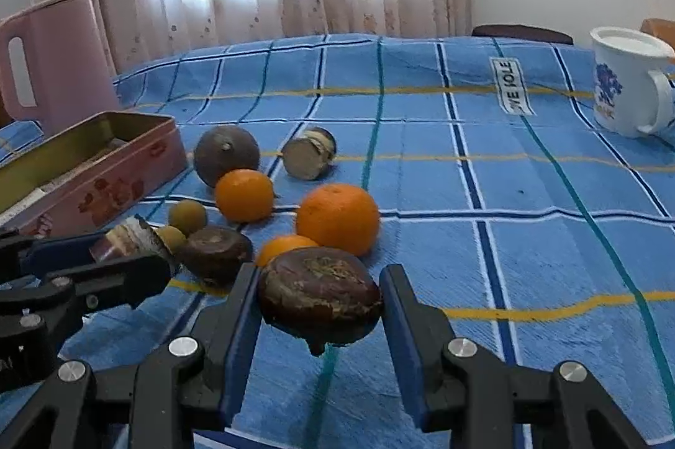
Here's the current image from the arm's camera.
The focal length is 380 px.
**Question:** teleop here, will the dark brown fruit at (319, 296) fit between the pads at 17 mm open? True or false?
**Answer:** False.

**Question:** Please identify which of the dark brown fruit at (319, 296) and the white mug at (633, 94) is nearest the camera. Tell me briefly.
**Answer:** Looks like the dark brown fruit.

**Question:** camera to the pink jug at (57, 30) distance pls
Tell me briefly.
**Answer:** About 429 mm from the camera.

